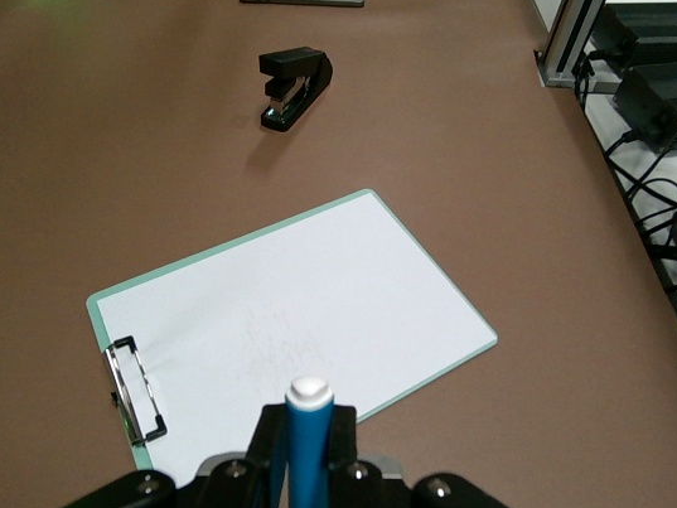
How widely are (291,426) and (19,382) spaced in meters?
0.35

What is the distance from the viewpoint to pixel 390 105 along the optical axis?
654 mm

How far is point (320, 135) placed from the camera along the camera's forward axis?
60.8cm

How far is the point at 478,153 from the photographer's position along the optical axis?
598 millimetres

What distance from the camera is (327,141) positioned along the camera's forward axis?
1.974ft

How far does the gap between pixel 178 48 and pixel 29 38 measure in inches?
8.75

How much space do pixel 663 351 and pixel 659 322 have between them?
0.105 ft

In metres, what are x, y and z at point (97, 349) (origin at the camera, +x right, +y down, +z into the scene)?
(-0.206, 0.082, 0.415)

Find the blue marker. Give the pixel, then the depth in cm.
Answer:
(309,473), 15.1 cm

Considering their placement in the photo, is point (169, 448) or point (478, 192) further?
point (478, 192)

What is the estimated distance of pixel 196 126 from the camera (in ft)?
2.00

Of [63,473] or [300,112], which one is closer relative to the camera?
[63,473]

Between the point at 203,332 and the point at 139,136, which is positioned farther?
the point at 139,136

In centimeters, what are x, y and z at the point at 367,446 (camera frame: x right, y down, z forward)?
(2.2, 14.8, 37.1)

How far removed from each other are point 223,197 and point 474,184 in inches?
11.18

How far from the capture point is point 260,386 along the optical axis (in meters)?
0.40

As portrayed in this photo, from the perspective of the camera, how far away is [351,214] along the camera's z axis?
0.52 meters

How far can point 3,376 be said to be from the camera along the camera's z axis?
397 millimetres
